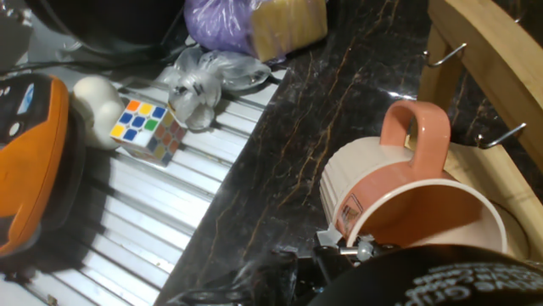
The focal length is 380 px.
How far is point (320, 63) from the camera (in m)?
0.512
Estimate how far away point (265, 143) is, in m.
0.474
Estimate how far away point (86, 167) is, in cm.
51.5
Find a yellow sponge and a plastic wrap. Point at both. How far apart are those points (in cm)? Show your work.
Yellow sponge: pixel (289, 24), depth: about 47.6 cm
Plastic wrap: pixel (260, 28), depth: about 46.8 cm
Gap across the image: about 3.6 cm
Depth gap = 47.6 - 46.8 = 0.8 cm
Distance = sqrt(gap across the image^2 + depth gap^2) = sqrt(3.6^2 + 0.8^2) = 3.7 cm
